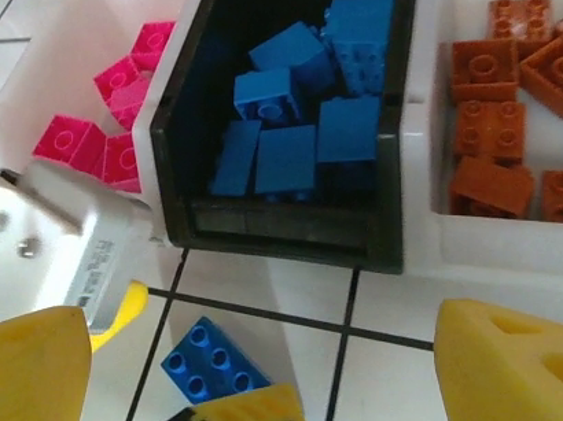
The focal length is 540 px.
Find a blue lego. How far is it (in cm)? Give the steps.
Pixel: (206, 366)
Edges: (187, 397), (238, 349)
Size in the image = √((238 − 187)² + (397 − 349)²) = 70 px
Real size ≈ 3.1 cm
Distance from the camera = focal length × real size ÷ size in the image = 540 × 3.1 ÷ 70 = 23.9 cm
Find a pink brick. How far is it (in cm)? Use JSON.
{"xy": [154, 34], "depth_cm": 39.7}
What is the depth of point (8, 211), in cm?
15.4
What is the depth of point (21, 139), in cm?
32.6
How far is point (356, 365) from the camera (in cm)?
24.9
